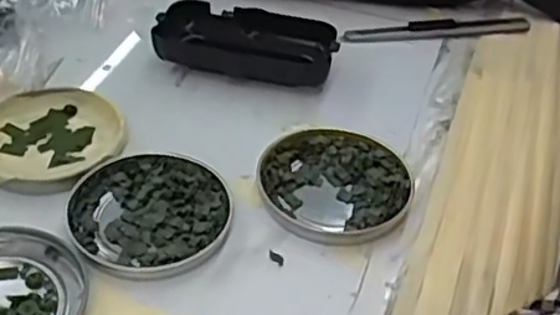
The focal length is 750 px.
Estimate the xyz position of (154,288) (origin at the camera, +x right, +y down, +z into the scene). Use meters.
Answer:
(-0.057, 0.060, 0.341)

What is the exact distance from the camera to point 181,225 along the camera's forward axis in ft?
1.198

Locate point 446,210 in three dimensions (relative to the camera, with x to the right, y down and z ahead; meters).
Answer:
(0.084, 0.027, 0.381)

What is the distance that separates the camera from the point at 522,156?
41.3cm

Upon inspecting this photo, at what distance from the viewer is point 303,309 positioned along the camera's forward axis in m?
0.335

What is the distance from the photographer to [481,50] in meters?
0.503

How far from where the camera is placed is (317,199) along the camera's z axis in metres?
0.389

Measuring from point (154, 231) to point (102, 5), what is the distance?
211 mm

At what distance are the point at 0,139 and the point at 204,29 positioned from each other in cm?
14.9

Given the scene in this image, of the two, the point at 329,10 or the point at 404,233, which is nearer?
the point at 404,233

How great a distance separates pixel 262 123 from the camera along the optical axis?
17.23 inches

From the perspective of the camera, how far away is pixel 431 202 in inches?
15.26

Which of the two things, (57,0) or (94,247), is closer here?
(94,247)

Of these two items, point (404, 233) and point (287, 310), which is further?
point (404, 233)

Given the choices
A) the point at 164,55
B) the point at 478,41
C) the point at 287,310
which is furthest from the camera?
the point at 478,41

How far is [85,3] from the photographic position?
0.502 metres

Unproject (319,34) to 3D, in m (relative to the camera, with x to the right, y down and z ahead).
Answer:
(0.025, -0.078, 0.474)

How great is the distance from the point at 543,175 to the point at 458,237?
0.242 ft

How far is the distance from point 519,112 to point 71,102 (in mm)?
262

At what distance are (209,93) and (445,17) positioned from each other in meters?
0.183

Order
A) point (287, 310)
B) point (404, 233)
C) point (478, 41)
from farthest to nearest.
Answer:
1. point (478, 41)
2. point (404, 233)
3. point (287, 310)

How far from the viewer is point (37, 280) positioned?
336 millimetres

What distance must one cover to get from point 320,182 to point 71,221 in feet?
0.423
